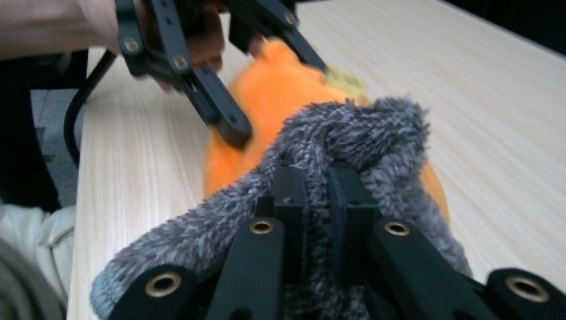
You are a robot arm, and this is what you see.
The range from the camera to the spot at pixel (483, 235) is 209mm.
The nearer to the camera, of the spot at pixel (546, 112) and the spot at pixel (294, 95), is the spot at pixel (294, 95).
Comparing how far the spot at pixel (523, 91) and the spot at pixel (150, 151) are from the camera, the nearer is the spot at pixel (150, 151).
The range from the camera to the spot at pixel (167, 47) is 129mm.
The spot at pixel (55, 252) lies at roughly 274mm from the camera.
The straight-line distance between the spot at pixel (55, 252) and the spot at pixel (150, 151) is 138mm.
